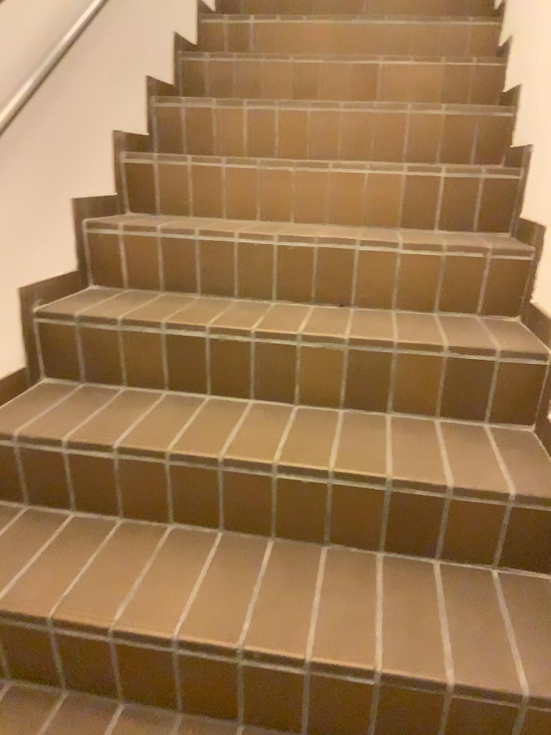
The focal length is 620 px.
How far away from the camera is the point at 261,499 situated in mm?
1194

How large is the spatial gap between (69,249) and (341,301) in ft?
2.43

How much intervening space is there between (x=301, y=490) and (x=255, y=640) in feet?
0.94

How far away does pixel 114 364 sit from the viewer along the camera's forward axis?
1468 millimetres

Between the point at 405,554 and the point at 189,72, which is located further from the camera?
the point at 189,72

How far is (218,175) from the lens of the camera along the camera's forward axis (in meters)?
1.84

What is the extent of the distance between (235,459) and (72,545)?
357mm

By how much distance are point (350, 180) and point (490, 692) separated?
4.39 ft

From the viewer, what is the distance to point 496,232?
1.70 m

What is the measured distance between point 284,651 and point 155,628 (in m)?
0.21

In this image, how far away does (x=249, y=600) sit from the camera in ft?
3.46

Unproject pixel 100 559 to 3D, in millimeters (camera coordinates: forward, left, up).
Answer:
(1144, 323, -373)

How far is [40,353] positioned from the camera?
1487mm

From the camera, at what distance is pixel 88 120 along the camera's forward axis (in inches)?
66.3

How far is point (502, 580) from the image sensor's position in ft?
3.70

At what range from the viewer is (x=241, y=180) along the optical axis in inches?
72.0

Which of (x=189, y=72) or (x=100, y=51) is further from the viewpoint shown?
(x=189, y=72)

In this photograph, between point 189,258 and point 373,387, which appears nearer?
point 373,387

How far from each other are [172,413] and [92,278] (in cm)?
56

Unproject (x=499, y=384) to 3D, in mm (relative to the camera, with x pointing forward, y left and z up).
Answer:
(1336, -489, -55)

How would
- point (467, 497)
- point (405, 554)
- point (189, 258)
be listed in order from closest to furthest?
point (467, 497) → point (405, 554) → point (189, 258)

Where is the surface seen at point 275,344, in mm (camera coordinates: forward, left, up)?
(1374, -3, 33)

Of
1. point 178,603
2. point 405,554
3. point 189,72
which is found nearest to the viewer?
point 178,603
